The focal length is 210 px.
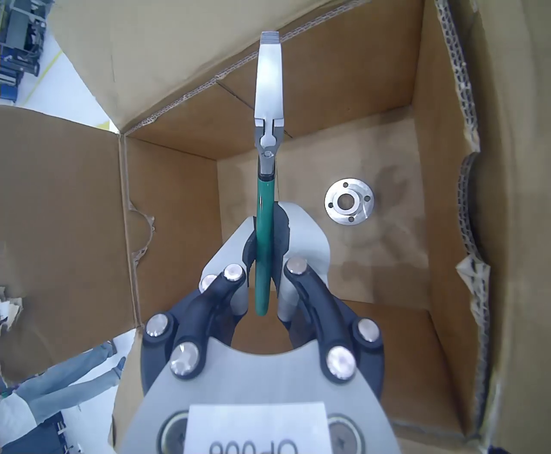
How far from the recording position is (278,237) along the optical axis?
112mm

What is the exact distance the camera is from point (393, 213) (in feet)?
0.743

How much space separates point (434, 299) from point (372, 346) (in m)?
0.183

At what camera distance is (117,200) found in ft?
0.722

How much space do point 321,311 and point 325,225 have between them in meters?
0.209

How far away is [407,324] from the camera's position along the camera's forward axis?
0.637ft

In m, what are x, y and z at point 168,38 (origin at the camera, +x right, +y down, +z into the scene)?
(-0.078, -0.139, 0.150)

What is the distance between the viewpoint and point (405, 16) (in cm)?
10.3

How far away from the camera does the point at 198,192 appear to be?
321mm

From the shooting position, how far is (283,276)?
84 millimetres

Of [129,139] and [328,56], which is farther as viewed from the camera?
[129,139]

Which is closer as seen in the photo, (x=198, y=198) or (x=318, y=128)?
(x=318, y=128)

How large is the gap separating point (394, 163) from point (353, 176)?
0.149 feet

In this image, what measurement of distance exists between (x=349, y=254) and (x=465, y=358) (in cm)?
15.1

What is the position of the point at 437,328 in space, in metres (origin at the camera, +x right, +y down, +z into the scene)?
(0.153, 0.100, 0.174)

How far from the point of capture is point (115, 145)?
22.5 cm

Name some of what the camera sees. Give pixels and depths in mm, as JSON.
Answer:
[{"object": "adjustable wrench", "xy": [267, 85], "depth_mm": 88}]

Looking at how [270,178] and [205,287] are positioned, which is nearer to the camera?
[205,287]
